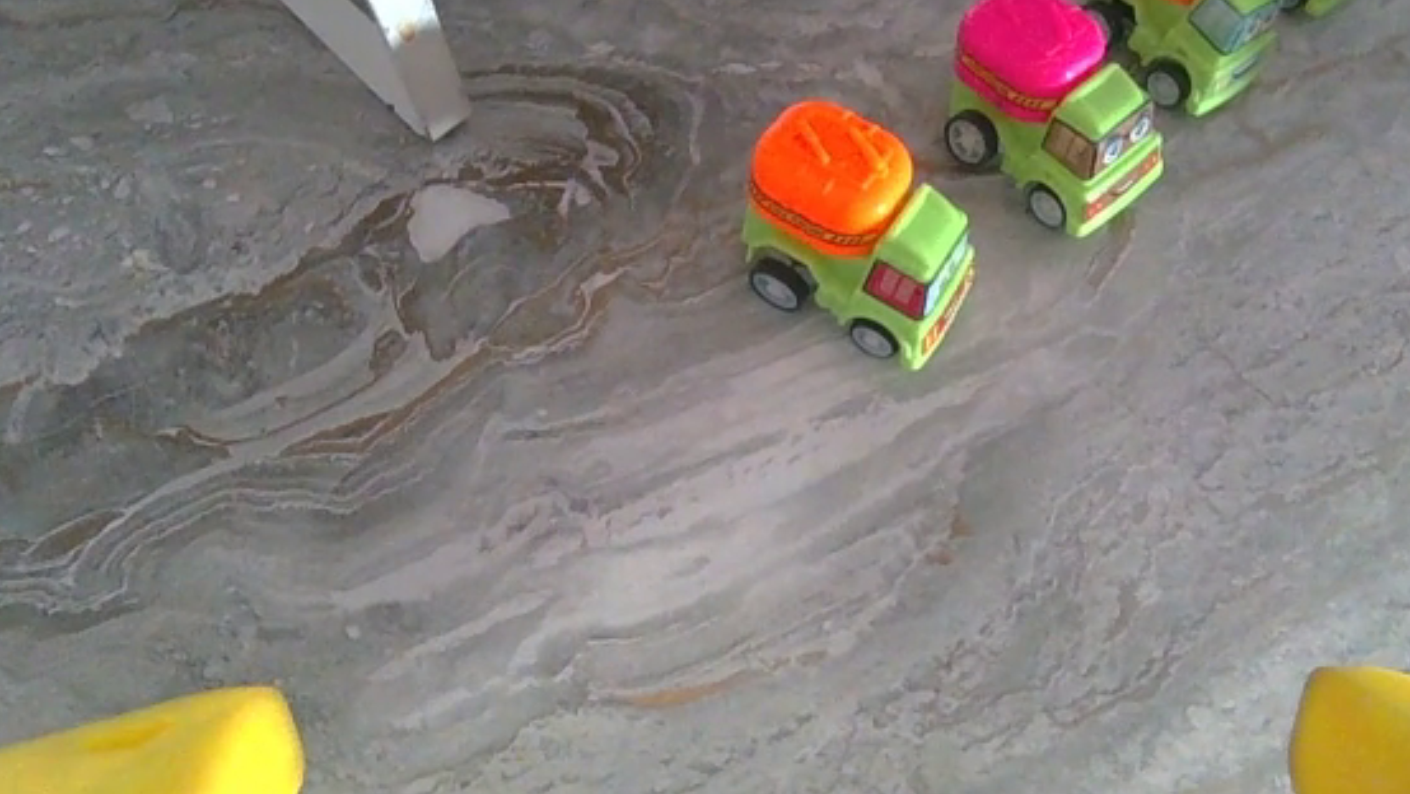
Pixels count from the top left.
If the photo were read like a map with north at the top, which of the magenta-topped car or the orange-topped green truck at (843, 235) would be further north? Answer: The magenta-topped car.
In standard image coordinates, where y grows downward, which of the orange-topped green truck or the magenta-topped car has the smaller y value? Answer: The magenta-topped car.
If the image centre were the origin and the x-axis pointed right, would the magenta-topped car's x value be negative or positive? Answer: Positive.
